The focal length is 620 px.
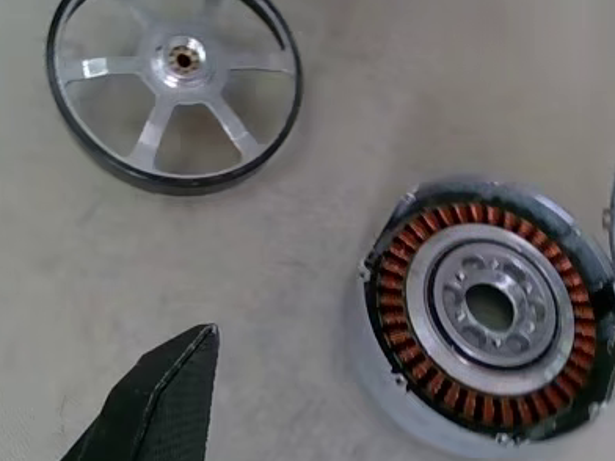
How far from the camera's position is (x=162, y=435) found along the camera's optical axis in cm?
7.9

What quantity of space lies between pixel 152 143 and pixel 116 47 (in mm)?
43

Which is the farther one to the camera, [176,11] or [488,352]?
[176,11]

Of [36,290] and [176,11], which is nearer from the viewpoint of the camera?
[36,290]

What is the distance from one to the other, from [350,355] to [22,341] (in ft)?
0.311

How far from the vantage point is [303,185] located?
0.717 ft

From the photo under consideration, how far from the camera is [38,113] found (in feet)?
0.700

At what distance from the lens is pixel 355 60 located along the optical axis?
0.254 meters

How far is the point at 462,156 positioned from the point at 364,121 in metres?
0.040

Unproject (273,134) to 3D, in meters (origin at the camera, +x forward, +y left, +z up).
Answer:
(0.226, 0.012, 0.035)

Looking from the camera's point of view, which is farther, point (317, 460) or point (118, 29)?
point (118, 29)

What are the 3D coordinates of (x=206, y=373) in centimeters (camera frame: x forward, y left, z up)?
(10.1, 1.6, -2.3)

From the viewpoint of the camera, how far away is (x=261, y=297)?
0.195m

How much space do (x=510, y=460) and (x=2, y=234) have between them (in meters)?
0.169

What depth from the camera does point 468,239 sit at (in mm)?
198

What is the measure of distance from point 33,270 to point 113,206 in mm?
31

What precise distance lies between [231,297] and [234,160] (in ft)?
0.165

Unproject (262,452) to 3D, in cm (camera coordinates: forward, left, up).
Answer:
(17.2, 1.2, -6.2)

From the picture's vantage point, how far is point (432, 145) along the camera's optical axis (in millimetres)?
240

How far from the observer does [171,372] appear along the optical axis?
87 millimetres

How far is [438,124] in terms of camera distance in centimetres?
24.6
